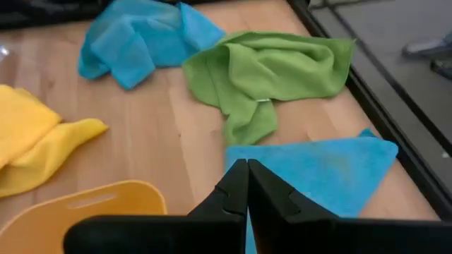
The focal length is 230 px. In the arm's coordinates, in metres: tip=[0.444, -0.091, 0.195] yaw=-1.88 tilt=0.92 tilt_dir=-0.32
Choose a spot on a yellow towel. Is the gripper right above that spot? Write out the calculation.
Yellow towel: at (39, 141)
Going straight down, the gripper lands at: (234, 228)
Error right in the picture: about -0.249 m
Error up in the picture: about 0.095 m
Picture right, in the arm's axes = (cos(yaw), sin(yaw)) = (cos(-1.88), sin(-1.88)) = (-0.304, -0.953)
Picture up, in the arm's axes = (-sin(yaw), cos(yaw)) = (0.953, -0.304)
Move = error right * picture right + error up * picture up = -0.249 * (-0.304, -0.953) + 0.095 * (0.953, -0.304) = (0.166, 0.208) m
Target = tip + move = (0.444, -0.091) + (0.166, 0.208) = (0.610, 0.117) m
Distance to move = sqrt(0.166^2 + 0.208^2) = 0.266 m
Lined up (within 0.02 m)? 0.266 >= 0.02, so no
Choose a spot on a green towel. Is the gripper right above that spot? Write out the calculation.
Green towel: at (263, 66)
Going straight down, the gripper lands at: (234, 228)
Error right in the picture: about 0.045 m
Error up in the picture: about 0.223 m
Picture right, in the arm's axes = (cos(yaw), sin(yaw)) = (cos(-1.88), sin(-1.88)) = (-0.304, -0.953)
Picture up, in the arm's axes = (-sin(yaw), cos(yaw)) = (0.953, -0.304)
Move = error right * picture right + error up * picture up = 0.045 * (-0.304, -0.953) + 0.223 * (0.953, -0.304) = (0.199, -0.111) m
Target = tip + move = (0.444, -0.091) + (0.199, -0.111) = (0.643, -0.202) m
Distance to move = sqrt(0.199^2 + (-0.111)^2) = 0.228 m
Lined up (within 0.02 m)? 0.228 >= 0.02, so no
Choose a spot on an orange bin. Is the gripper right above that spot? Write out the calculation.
Orange bin: at (32, 235)
Going straight down, the gripper lands at: (234, 228)
Error right in the picture: about -0.192 m
Error up in the picture: about -0.016 m
Picture right, in the arm's axes = (cos(yaw), sin(yaw)) = (cos(-1.88), sin(-1.88)) = (-0.304, -0.953)
Picture up, in the arm's axes = (-sin(yaw), cos(yaw)) = (0.953, -0.304)
Move = error right * picture right + error up * picture up = -0.192 * (-0.304, -0.953) + (-0.016) * (0.953, -0.304) = (0.043, 0.188) m
Target = tip + move = (0.444, -0.091) + (0.043, 0.188) = (0.487, 0.097) m
Distance to move = sqrt(0.043^2 + 0.188^2) = 0.193 m
Lined up (within 0.02 m)? 0.193 >= 0.02, so no
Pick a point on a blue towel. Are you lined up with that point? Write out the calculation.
Blue towel: at (146, 34)
Going straight down, the gripper lands at: (234, 228)
Error right in the picture: about -0.143 m
Error up in the picture: about 0.285 m
Picture right, in the arm's axes = (cos(yaw), sin(yaw)) = (cos(-1.88), sin(-1.88)) = (-0.304, -0.953)
Picture up, in the arm's axes = (-sin(yaw), cos(yaw)) = (0.953, -0.304)
Move = error right * picture right + error up * picture up = -0.143 * (-0.304, -0.953) + 0.285 * (0.953, -0.304) = (0.315, 0.050) m
Target = tip + move = (0.444, -0.091) + (0.315, 0.050) = (0.759, -0.041) m
Distance to move = sqrt(0.315^2 + 0.050^2) = 0.319 m
Lined up (within 0.02 m)? 0.319 >= 0.02, so no
